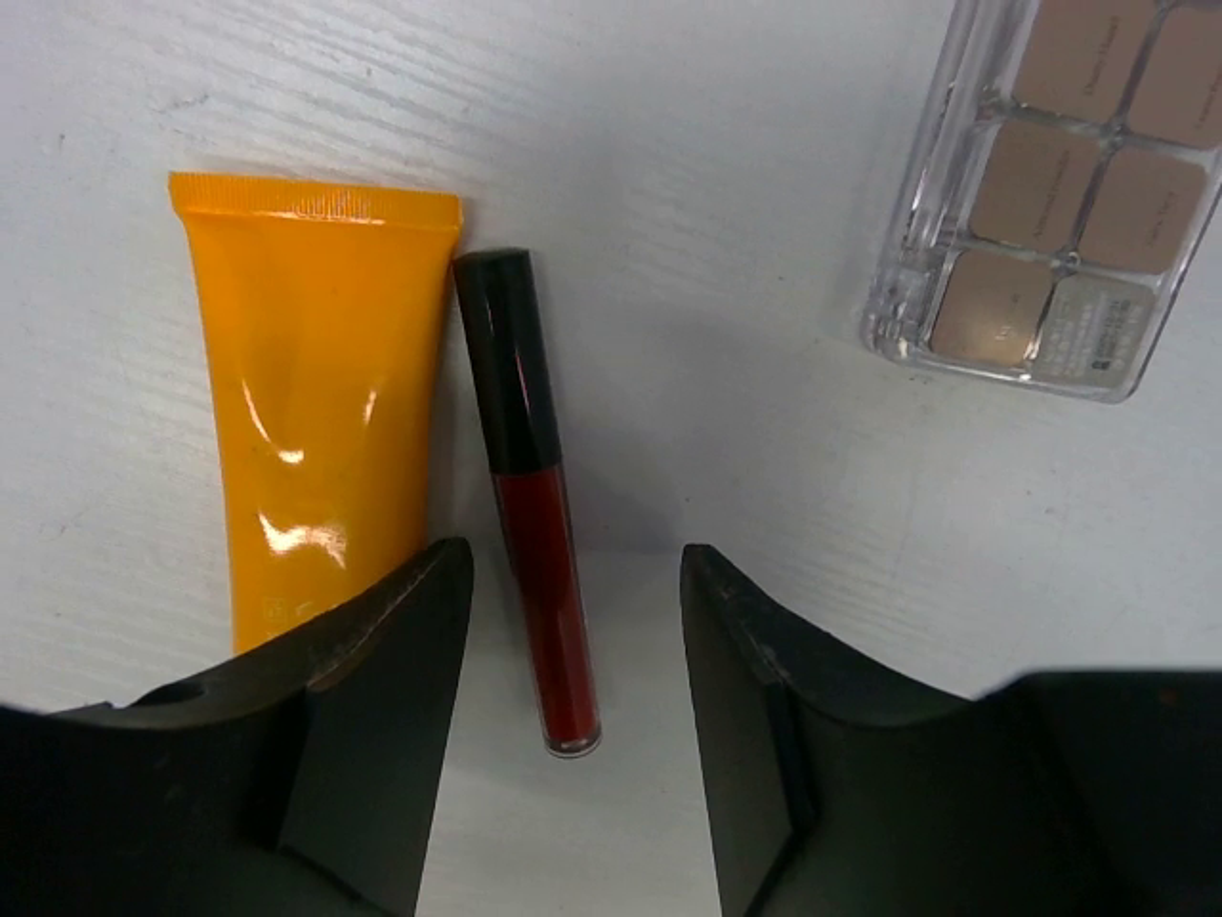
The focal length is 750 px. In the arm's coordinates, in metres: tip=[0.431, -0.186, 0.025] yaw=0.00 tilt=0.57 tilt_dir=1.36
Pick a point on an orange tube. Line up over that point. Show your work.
Orange tube: at (319, 277)
Where the gripper would land: (575, 555)
Offset right in the picture ≈ -0.042 m
Offset up in the picture ≈ 0.055 m
Picture right, in the arm's axes = (cos(yaw), sin(yaw)) = (cos(0.00), sin(0.00)) = (1.000, 0.000)
Picture up, in the arm's axes = (-sin(yaw), cos(yaw)) = (0.000, 1.000)
Move = offset right * picture right + offset up * picture up = -0.042 * (1.000, 0.000) + 0.055 * (0.000, 1.000) = (-0.042, 0.055) m
Target = tip + move = (0.431, -0.186) + (-0.042, 0.055) = (0.389, -0.131) m
Length of the move = sqrt((-0.042)^2 + 0.055^2) = 0.069 m
Lined up already (within 0.02 m)? 0.069 >= 0.02, so no
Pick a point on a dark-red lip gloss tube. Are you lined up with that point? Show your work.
Dark-red lip gloss tube: at (493, 281)
Where the gripper would land: (575, 555)
Offset right in the picture ≈ -0.014 m
Offset up in the picture ≈ 0.054 m
Picture right, in the arm's axes = (cos(yaw), sin(yaw)) = (cos(0.00), sin(0.00)) = (1.000, 0.000)
Picture up, in the arm's axes = (-sin(yaw), cos(yaw)) = (0.000, 1.000)
Move = offset right * picture right + offset up * picture up = -0.014 * (1.000, 0.000) + 0.054 * (0.000, 1.000) = (-0.014, 0.054) m
Target = tip + move = (0.431, -0.186) + (-0.014, 0.054) = (0.417, -0.132) m
Length of the move = sqrt((-0.014)^2 + 0.054^2) = 0.056 m
Lined up (within 0.02 m)? 0.056 >= 0.02, so no
